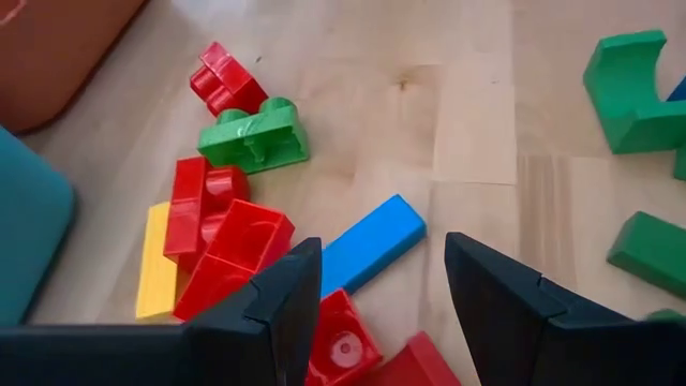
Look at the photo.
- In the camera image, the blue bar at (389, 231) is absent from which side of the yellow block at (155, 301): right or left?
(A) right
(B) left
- B
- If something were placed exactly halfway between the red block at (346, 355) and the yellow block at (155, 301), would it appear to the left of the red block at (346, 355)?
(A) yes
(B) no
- A
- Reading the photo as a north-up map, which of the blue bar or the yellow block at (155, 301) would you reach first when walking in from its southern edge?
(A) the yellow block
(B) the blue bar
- A
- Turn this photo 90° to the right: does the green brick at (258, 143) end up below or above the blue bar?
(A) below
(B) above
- B
